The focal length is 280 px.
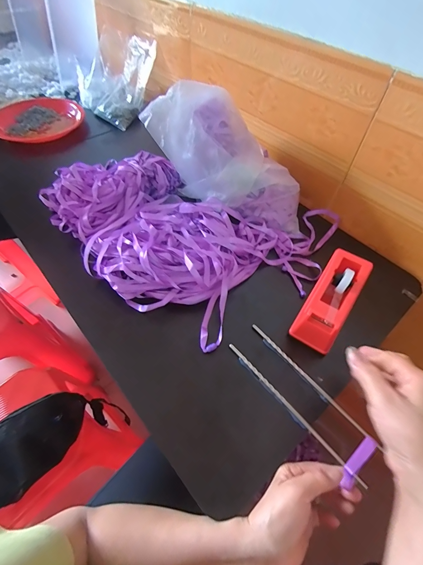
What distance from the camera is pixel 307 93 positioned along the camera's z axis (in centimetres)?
51.5

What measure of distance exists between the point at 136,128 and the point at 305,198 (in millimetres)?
550

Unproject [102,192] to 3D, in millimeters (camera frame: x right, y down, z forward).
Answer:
(-209, -173, 545)

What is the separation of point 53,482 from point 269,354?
0.511 metres

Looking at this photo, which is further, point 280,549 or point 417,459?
point 280,549

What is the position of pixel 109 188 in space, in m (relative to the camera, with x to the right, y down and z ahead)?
(-0.199, -0.184, 0.556)

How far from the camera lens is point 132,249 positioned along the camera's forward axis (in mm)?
444

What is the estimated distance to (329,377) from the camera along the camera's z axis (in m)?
0.407

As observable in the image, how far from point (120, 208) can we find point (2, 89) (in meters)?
0.783

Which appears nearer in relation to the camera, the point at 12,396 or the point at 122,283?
the point at 122,283

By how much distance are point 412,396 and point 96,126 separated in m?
0.912

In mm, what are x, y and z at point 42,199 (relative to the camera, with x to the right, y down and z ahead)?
(-328, -162, 553)

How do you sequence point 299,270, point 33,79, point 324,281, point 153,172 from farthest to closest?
point 33,79 > point 153,172 > point 299,270 > point 324,281

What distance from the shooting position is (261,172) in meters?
0.499

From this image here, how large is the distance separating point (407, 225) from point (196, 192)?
392 millimetres

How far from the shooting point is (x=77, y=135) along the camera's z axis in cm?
79.6

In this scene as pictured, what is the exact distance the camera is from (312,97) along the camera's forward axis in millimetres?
511

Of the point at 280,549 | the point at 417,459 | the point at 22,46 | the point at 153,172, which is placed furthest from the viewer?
the point at 22,46

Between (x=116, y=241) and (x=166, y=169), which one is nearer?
(x=116, y=241)

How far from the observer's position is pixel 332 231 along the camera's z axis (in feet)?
1.888

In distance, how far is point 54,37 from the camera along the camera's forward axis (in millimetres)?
812

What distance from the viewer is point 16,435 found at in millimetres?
517

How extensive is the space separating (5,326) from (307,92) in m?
0.877
